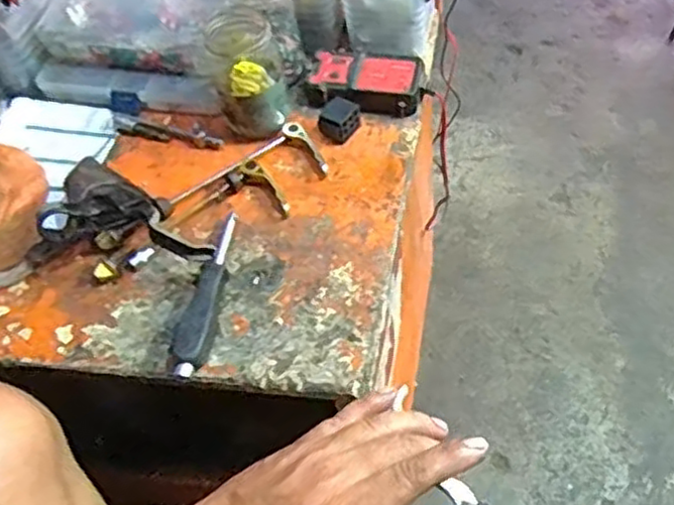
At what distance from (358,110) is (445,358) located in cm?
49.4

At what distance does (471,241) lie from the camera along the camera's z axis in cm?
114.4

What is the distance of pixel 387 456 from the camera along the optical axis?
0.409m

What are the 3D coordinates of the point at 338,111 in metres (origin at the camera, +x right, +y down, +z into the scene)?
(0.006, -0.129, 0.646)

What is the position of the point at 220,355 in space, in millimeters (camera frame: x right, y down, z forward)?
(-81, 76, 549)

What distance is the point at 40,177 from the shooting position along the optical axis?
26.62 inches

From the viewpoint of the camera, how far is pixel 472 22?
4.696 feet

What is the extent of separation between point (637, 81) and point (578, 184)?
29.9cm

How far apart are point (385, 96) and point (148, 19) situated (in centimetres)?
24.2

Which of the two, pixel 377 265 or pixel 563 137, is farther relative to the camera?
pixel 563 137

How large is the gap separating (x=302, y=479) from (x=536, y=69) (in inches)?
45.51

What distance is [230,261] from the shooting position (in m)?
0.595

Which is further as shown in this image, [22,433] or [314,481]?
[22,433]

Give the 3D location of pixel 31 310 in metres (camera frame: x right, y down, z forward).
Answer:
(-0.224, 0.044, 0.596)

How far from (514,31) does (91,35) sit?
3.159 feet

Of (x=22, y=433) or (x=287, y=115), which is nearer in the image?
(x=22, y=433)

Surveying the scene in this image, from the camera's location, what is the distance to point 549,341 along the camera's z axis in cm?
102.0

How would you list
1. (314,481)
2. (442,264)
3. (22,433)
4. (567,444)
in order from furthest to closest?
(442,264), (567,444), (22,433), (314,481)

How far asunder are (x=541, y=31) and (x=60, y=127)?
1.037 meters

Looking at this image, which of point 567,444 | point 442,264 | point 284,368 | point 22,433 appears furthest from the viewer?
point 442,264

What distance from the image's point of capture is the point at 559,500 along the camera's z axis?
89.7 cm

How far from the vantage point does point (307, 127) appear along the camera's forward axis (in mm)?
682

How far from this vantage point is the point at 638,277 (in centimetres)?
105.9
